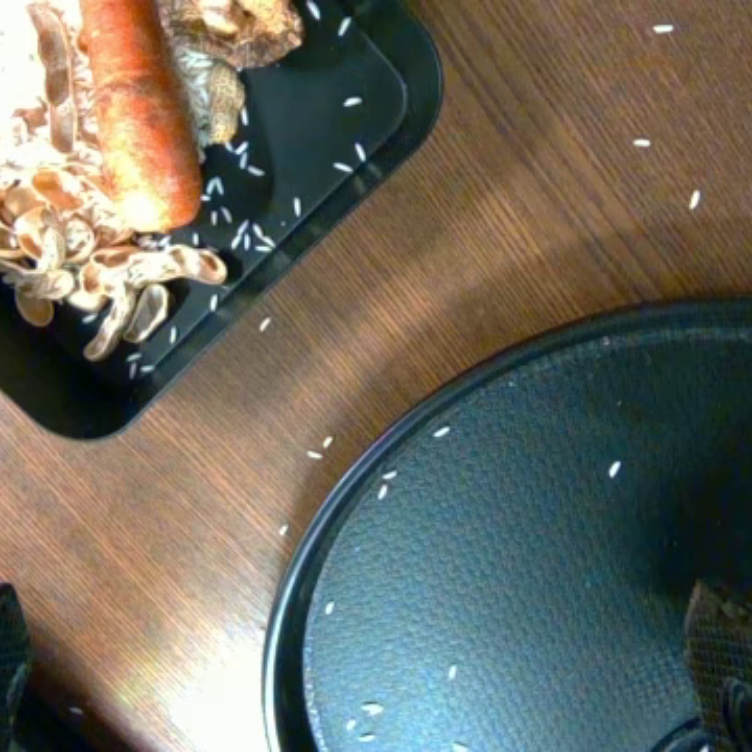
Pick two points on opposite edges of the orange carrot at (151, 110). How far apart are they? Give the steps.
Physical size ≈ 2.8 cm
Edges: (98, 120), (185, 105)
Apparent size = √((185 − 98)² + (120 − 105)²) = 88 px
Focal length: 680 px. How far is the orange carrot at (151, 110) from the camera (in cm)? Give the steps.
Distance from the camera = focal length × physical size ÷ apparent size = 680 × 2.8 ÷ 88 = 21.6 cm
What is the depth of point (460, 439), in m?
0.279
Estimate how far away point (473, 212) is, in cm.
25.8
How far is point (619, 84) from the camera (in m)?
0.243
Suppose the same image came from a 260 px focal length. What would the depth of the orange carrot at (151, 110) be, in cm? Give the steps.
Distance from the camera = focal length × physical size ÷ apparent size = 260 × 2.8 ÷ 88 = 8.3 cm
